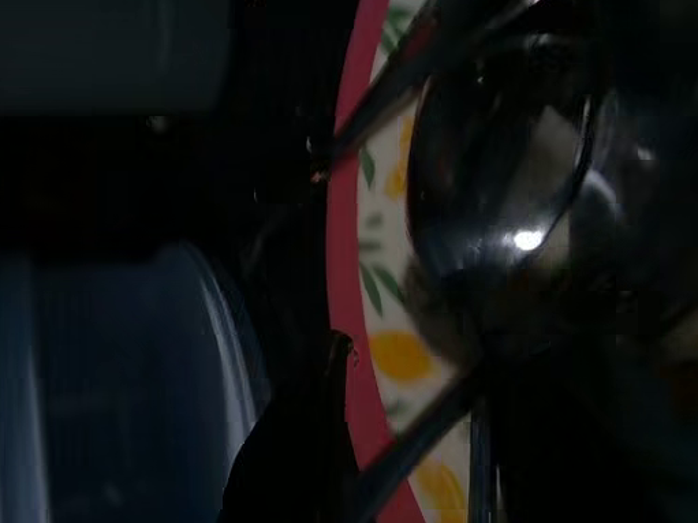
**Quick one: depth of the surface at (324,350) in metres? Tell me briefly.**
Looks like 0.094 m.

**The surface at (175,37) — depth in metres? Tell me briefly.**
Depth: 0.256 m.

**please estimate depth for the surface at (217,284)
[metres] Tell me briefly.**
It's about 0.245 m away.

